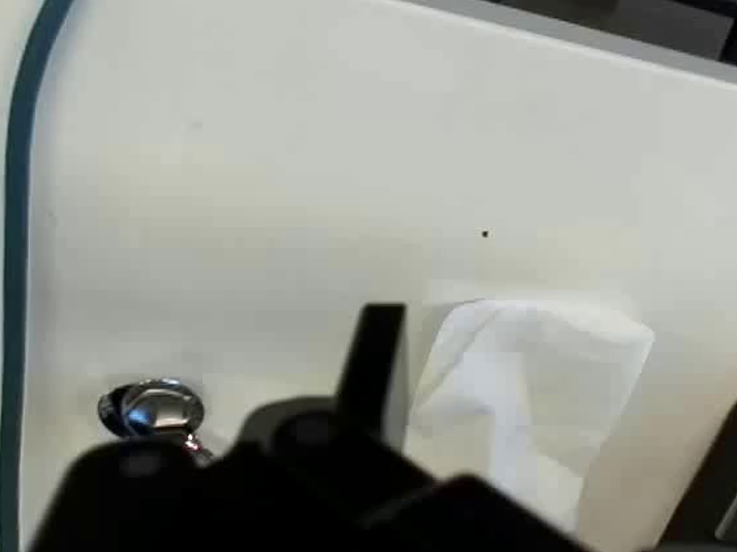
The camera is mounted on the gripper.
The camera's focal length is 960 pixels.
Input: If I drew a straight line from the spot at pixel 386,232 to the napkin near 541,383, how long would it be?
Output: They're about 0.127 m apart.
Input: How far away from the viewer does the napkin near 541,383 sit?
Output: Looks like 0.497 m.
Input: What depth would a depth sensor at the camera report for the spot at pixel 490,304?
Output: About 0.464 m.
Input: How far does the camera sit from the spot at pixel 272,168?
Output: The depth is 0.409 m.
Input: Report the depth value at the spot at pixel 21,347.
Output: I'd say 0.420 m.
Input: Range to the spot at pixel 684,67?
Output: 0.422 m from the camera.
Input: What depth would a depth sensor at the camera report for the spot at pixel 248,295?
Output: The spot at pixel 248,295 sits about 0.441 m away.
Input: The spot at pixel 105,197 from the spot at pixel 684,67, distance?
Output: It's about 0.258 m.
